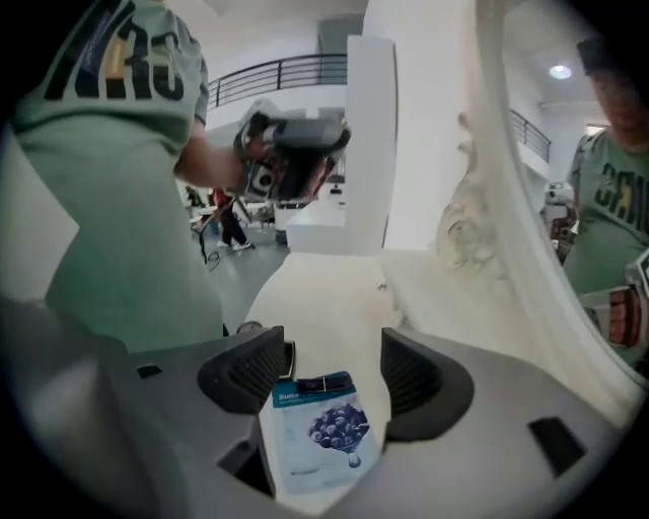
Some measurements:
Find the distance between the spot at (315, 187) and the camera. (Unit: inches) Somewhere near 7.7 inches.
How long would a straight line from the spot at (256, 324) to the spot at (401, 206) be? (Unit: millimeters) About 694 millimeters.
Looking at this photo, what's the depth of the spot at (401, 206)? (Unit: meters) Looks like 0.632 meters.
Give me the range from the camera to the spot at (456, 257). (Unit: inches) Its depth is about 9.2 inches.
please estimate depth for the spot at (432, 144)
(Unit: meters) Approximately 0.329 meters.
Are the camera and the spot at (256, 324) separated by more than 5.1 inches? yep
